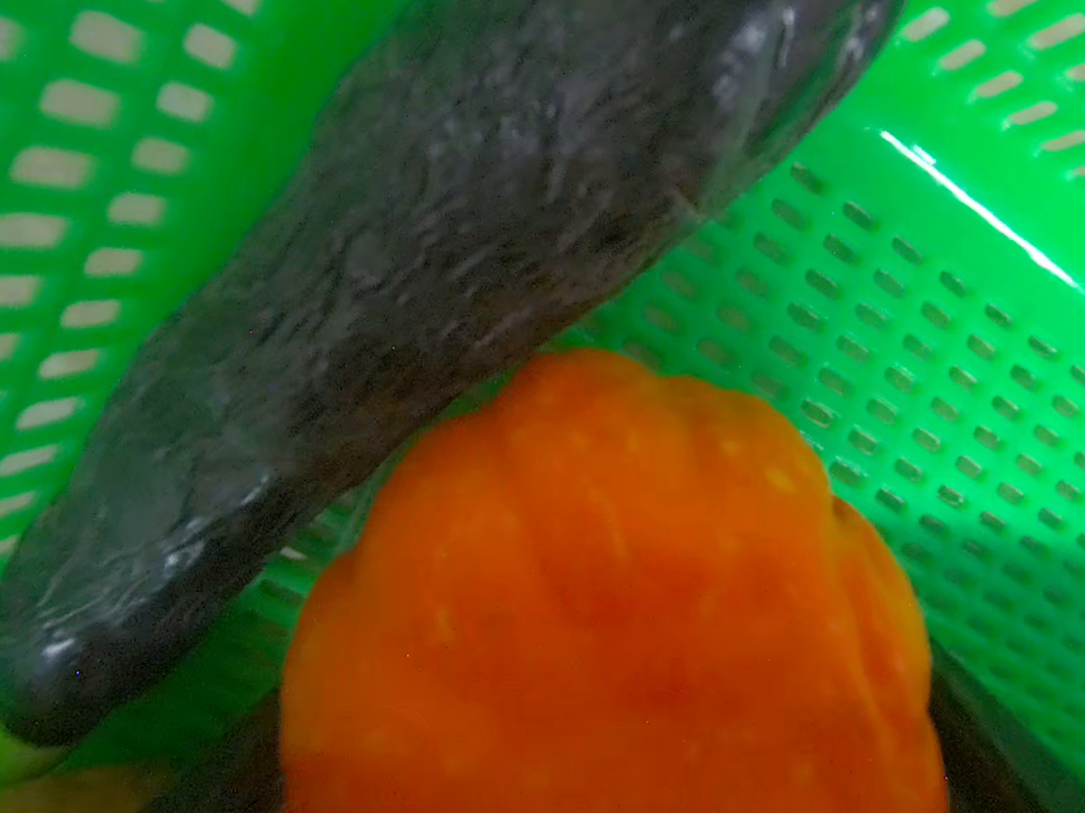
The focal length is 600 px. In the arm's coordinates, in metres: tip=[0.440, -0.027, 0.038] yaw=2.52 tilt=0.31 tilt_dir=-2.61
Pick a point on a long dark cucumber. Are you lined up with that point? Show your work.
Long dark cucumber: at (524, 91)
Where the gripper would land: (601, 584)
Gap right in the picture ≈ -0.011 m
Gap up in the picture ≈ 0.078 m
Picture right, in the arm's axes = (cos(yaw), sin(yaw)) = (cos(2.52), sin(2.52)) = (-0.813, 0.582)
Picture up, in the arm's axes = (-sin(yaw), cos(yaw)) = (-0.582, -0.813)
Move = gap right × picture right + gap up × picture up = -0.011 × (-0.813, 0.582) + 0.078 × (-0.582, -0.813) = (-0.036, -0.070) m
Goal = tip + move = (0.440, -0.027) + (-0.036, -0.070) = (0.404, -0.097) m
Length of the move = √((-0.036)² + (-0.070)²) = 0.079 m
Lined up (within 0.02 m)? 0.079 ≥ 0.02, so no
